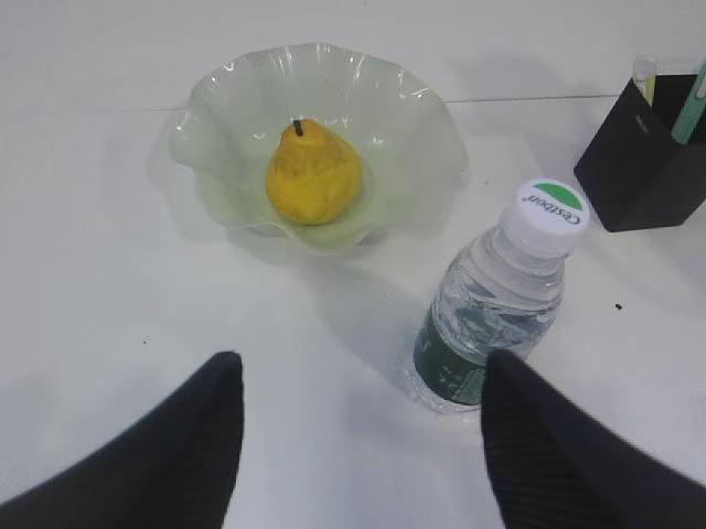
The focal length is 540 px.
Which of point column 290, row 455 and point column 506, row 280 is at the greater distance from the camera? point column 290, row 455
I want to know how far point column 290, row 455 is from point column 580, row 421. I get 265 mm.
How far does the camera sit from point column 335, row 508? I'd estimate 310 mm.
